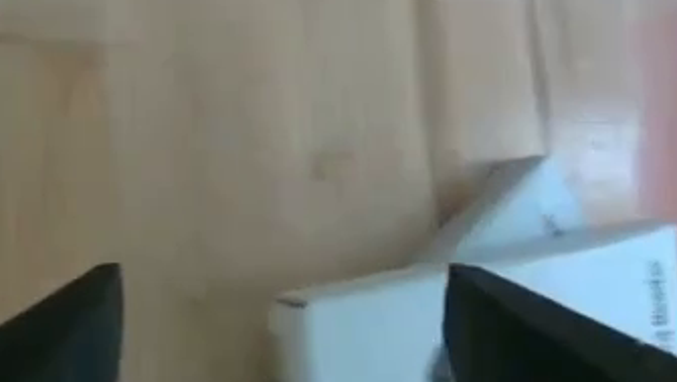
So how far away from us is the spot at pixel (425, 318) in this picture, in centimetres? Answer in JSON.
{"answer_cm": 14.4}
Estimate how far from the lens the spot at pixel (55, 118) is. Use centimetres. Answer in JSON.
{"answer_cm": 13.3}
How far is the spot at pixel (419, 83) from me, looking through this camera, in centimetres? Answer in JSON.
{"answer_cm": 18.5}
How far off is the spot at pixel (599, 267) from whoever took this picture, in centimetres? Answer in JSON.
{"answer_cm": 16.7}
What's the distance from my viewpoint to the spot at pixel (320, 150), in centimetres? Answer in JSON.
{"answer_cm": 16.7}
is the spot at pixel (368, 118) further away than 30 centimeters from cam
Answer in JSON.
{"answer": false}
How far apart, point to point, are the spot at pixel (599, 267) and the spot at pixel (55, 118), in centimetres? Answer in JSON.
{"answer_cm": 13.0}
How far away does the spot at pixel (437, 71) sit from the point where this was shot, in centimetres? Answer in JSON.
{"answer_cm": 18.8}
